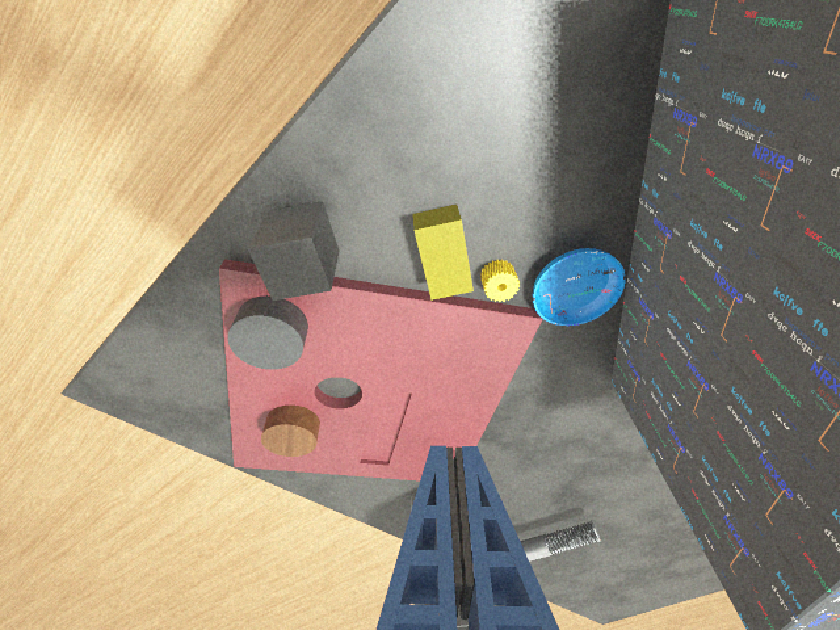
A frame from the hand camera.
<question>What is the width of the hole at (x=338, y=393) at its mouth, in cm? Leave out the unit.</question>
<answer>3.3</answer>
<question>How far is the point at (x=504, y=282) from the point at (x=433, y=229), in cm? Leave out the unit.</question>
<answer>5.5</answer>
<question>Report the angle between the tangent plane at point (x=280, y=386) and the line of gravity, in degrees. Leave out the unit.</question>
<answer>90</answer>
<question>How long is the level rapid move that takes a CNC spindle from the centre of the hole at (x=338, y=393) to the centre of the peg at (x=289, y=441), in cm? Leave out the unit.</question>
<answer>4.6</answer>
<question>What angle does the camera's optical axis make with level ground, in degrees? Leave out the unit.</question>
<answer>51</answer>
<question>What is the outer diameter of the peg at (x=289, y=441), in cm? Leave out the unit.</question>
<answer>3.8</answer>
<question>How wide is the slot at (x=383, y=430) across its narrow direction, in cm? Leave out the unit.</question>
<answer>2.4</answer>
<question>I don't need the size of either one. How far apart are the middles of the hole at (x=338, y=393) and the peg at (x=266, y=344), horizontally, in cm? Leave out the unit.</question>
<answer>7.1</answer>
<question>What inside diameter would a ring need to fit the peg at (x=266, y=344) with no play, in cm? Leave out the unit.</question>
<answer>4.1</answer>
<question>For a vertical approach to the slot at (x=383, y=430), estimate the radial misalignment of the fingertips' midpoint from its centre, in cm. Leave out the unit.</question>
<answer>16.7</answer>
